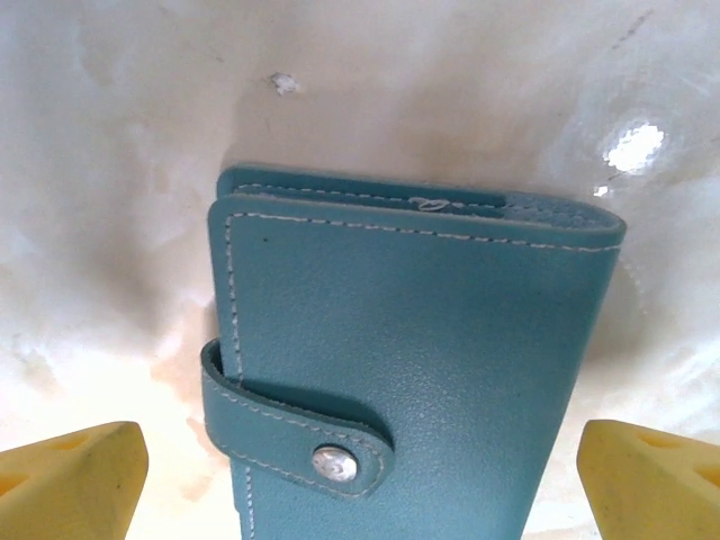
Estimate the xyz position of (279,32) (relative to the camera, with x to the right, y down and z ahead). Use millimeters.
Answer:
(-15, -44, 79)

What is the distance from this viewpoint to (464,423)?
0.08 meters

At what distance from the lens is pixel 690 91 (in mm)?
78

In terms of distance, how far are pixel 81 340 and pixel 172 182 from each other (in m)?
0.05

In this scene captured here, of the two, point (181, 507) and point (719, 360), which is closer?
point (719, 360)

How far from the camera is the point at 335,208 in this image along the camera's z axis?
0.234ft

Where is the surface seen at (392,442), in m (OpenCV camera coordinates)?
(0.006, 0.034, 0.089)

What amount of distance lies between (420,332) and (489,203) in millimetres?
28

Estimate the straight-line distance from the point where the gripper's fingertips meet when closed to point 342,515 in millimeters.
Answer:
23

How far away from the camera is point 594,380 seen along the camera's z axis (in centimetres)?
10.5

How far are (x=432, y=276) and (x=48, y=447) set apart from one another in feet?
0.24

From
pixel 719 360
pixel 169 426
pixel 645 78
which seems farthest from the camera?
pixel 169 426

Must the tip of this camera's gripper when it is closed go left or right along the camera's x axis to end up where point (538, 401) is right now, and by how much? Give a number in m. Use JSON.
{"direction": "right", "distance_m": 0.032}

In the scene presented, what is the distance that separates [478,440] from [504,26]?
0.08 m

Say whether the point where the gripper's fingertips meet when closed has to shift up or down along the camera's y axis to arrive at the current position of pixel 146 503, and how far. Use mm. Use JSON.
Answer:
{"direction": "down", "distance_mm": 38}

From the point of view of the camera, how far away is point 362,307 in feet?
0.25

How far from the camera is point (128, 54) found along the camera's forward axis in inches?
3.28

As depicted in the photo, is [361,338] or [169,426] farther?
[169,426]

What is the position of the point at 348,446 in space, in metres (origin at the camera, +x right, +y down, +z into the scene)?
(-0.002, 0.033, 0.086)

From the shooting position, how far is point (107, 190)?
0.10 m

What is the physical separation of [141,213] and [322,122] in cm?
4.5

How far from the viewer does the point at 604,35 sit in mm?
75

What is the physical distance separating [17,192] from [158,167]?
0.114 ft

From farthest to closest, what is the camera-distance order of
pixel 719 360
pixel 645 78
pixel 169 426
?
pixel 169 426, pixel 719 360, pixel 645 78

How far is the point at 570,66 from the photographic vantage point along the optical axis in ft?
0.26

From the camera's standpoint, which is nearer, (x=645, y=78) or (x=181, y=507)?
(x=645, y=78)

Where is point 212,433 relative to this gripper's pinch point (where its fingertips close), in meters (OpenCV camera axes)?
(-0.033, 0.000, 0.003)
